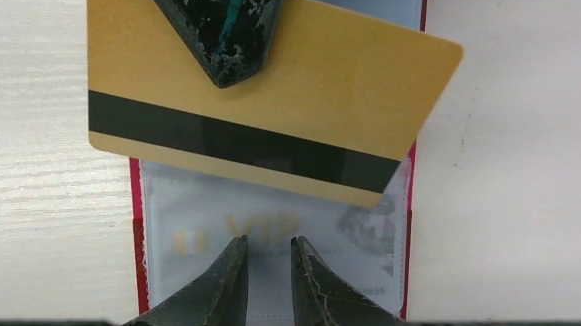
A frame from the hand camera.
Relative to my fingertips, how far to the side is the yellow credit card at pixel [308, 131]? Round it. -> right: 0.01m
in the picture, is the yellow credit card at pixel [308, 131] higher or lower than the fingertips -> higher
